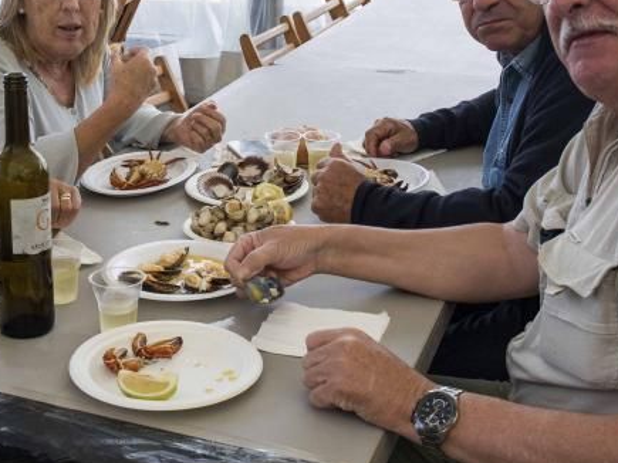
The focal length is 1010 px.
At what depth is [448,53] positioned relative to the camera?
3606mm

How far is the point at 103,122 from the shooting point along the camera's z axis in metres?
2.23

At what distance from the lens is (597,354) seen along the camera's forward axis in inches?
51.9

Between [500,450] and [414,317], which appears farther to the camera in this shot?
[414,317]

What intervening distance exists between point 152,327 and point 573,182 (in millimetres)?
693

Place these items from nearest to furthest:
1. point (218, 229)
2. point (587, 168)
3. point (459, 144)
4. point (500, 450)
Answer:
point (500, 450) → point (587, 168) → point (218, 229) → point (459, 144)

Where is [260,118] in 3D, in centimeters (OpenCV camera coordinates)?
(-13, -31, 274)

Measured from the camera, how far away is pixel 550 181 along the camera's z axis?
1.65 m

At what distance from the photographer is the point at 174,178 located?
2198 millimetres

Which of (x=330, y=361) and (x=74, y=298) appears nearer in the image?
(x=330, y=361)

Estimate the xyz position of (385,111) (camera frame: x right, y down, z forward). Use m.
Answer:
(0.21, -0.34, 2.84)

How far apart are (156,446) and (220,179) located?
104 cm

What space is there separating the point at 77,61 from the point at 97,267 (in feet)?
3.13

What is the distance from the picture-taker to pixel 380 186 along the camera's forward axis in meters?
1.95

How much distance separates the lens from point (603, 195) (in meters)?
1.38

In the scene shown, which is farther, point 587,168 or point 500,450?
point 587,168

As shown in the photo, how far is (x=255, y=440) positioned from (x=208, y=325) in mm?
305

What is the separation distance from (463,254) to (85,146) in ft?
3.19

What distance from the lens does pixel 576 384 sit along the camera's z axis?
1357mm

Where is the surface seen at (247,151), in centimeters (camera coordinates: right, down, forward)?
(-15, -19, 238)

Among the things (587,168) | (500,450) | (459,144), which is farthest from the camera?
(459,144)

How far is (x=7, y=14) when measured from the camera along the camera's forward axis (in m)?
2.33

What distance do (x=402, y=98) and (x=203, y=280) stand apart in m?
1.49
